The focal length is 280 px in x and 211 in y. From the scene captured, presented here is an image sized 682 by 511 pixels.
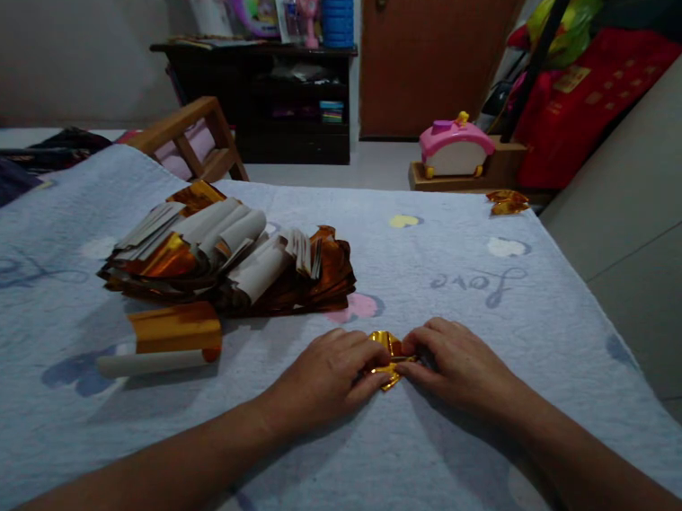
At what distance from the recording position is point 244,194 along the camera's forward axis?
1.857 ft

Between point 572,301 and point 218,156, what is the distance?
1031mm

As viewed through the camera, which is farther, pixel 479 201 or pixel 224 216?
pixel 479 201

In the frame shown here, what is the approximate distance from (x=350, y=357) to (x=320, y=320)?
0.343ft

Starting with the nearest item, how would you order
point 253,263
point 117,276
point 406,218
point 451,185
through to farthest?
point 253,263
point 117,276
point 406,218
point 451,185

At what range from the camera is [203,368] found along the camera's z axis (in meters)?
0.295

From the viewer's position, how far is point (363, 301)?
35.9 cm

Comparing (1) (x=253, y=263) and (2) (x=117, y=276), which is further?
(2) (x=117, y=276)

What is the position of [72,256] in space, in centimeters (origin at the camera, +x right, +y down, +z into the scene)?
(-35.8, 0.3, 40.1)

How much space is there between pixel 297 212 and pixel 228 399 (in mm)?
388

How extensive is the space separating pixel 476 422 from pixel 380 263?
10.37 inches

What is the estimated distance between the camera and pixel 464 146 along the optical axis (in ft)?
2.974

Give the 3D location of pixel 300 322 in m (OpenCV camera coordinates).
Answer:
(-0.049, 0.107, 0.338)

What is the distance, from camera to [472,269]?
1.309 ft

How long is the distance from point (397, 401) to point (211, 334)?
0.742 ft

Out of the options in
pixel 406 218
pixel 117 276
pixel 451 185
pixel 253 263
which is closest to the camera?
pixel 253 263

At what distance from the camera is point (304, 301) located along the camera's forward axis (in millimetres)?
343

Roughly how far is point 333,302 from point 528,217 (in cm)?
42.9

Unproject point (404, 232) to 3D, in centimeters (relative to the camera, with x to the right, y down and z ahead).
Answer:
(11.0, -5.2, 47.4)

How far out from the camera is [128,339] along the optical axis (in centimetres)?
32.6

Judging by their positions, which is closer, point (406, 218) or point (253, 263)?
point (253, 263)

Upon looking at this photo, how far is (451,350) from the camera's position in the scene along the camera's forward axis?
24.1cm

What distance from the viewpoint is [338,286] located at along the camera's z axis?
0.342 meters
